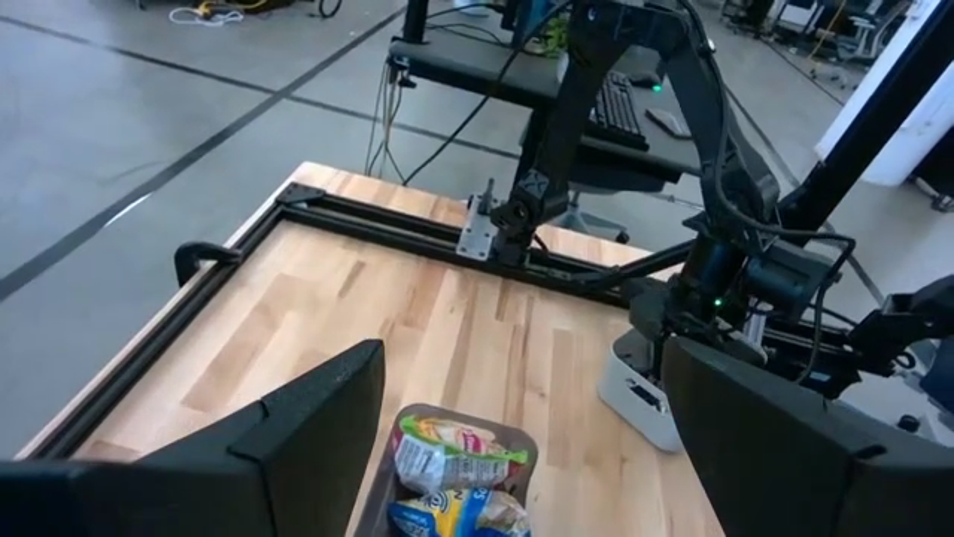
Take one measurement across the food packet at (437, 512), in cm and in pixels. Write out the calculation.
Actual size ≈ 11.6 cm
Edges: (389, 512), (525, 512)
Size in pixels = 525 - 389 = 136 px
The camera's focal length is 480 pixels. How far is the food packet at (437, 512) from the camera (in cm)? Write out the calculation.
Distance = focal length × actual size / size in pixels = 480 × 11.6 / 136 = 40.9 cm
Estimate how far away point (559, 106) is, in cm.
58.7
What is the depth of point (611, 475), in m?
0.54
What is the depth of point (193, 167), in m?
2.23
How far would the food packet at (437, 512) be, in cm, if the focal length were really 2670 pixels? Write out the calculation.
Distance = focal length × actual size / size in pixels = 2670 × 11.6 / 136 = 227.7 cm
